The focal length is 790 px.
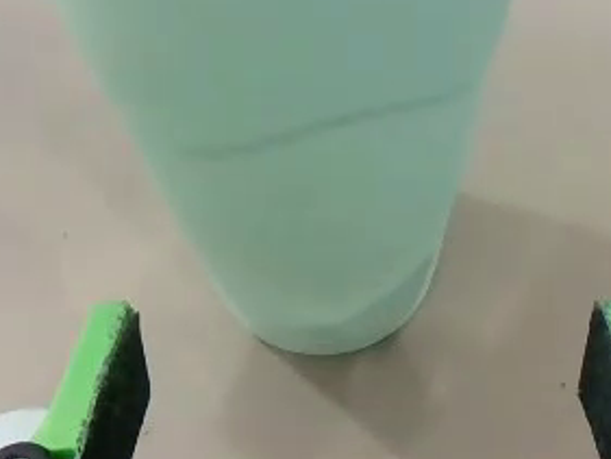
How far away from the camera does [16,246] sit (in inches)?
9.91

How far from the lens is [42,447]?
101 millimetres

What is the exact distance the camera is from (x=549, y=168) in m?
0.245

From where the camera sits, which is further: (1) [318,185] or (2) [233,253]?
(2) [233,253]

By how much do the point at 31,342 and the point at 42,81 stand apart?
105mm

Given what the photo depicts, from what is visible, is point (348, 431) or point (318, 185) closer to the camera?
point (318, 185)

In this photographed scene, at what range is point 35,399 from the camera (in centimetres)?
22.5

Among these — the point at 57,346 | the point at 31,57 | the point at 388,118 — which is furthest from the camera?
the point at 31,57

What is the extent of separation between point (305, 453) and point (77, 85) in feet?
0.521

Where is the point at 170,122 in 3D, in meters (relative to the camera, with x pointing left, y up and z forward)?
(0.021, 0.016, 0.118)

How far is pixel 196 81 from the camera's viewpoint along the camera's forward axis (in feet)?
0.340

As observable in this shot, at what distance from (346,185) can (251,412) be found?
0.107 m

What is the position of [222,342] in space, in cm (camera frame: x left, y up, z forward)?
(2.4, -3.3, 22.9)

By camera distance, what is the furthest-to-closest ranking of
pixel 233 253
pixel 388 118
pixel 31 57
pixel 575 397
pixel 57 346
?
pixel 31 57
pixel 57 346
pixel 575 397
pixel 233 253
pixel 388 118

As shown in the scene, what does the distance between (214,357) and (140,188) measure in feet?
0.216

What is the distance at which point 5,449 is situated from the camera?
0.325 feet

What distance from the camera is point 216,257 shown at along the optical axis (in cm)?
17.3

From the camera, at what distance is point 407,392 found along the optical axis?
21.6 cm

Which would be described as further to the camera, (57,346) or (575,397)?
(57,346)

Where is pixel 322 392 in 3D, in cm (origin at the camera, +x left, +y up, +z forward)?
(-0.4, -4.6, 21.8)

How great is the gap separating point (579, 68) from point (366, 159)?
170 mm

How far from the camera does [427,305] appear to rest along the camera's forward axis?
0.228 metres
